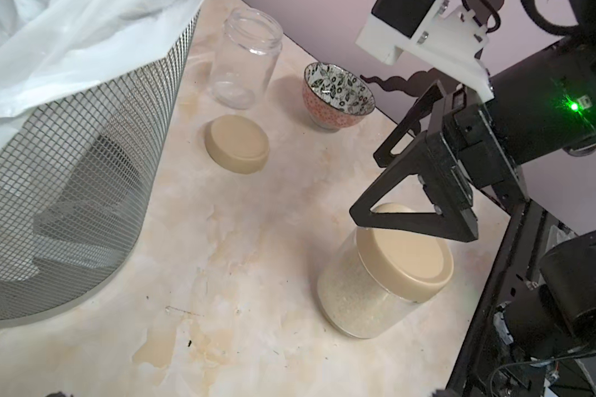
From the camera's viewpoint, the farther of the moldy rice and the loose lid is the loose lid.
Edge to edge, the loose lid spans 8.3 centimetres.
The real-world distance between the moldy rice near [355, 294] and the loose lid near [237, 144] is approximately 21.8 centimetres.
